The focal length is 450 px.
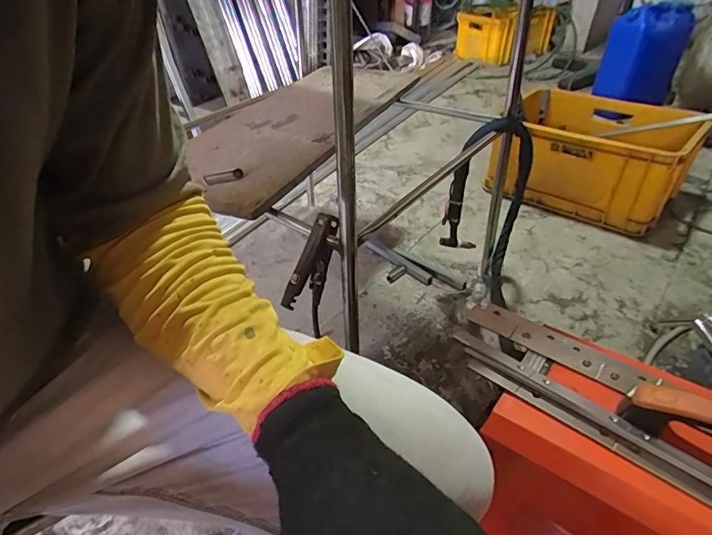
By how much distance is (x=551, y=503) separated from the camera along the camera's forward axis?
1.706 feet

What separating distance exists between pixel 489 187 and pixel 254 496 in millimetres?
1567

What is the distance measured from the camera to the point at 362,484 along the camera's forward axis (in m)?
0.209

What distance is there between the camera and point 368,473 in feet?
0.705

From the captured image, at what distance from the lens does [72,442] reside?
0.290 m

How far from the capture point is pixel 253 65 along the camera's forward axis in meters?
2.342

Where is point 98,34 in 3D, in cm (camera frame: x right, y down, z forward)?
(-13.3, -12.0, 22.2)

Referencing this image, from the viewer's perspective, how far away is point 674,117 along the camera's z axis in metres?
1.437

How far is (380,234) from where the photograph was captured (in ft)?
4.819

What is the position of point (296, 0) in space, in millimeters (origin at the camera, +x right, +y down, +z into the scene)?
(-343, -1495, 2525)

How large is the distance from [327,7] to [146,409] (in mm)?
2784

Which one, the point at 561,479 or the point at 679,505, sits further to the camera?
the point at 561,479

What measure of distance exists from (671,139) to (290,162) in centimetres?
121.2

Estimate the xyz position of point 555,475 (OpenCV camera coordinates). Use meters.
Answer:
(0.203, 0.214, 0.492)

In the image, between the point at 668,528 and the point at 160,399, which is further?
the point at 668,528

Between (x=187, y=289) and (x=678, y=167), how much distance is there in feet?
4.567

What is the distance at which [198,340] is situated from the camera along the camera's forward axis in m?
0.280

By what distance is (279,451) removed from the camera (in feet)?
0.774

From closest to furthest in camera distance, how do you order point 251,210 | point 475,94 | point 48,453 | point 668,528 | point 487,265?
1. point 48,453
2. point 668,528
3. point 251,210
4. point 487,265
5. point 475,94

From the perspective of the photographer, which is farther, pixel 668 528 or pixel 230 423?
pixel 668 528

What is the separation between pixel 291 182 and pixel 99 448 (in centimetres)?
56.7

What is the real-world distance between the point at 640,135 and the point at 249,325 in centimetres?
158.9

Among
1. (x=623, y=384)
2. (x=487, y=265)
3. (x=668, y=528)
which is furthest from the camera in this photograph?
(x=487, y=265)
